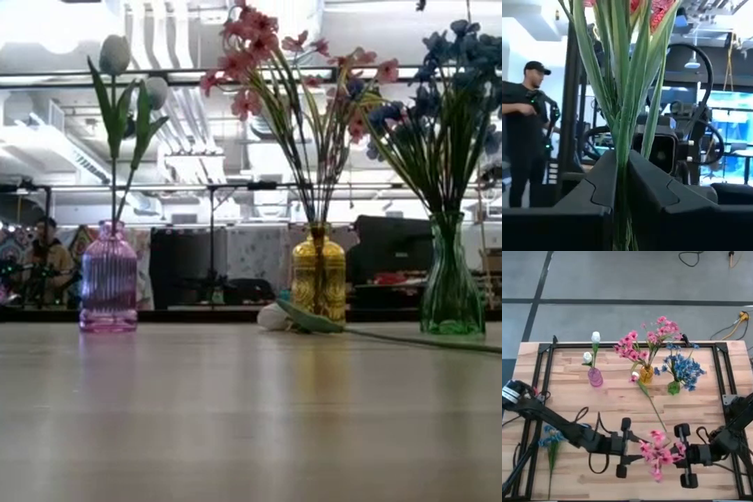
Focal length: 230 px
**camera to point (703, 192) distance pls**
Approximately 0.21 meters.

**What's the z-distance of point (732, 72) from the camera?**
Approximately 4.58 meters.

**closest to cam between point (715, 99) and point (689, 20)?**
Point (689, 20).

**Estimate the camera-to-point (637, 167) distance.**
Approximately 0.09 meters.

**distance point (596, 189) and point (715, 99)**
Approximately 4.88 meters.

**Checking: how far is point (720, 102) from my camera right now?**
Approximately 4.61 meters.

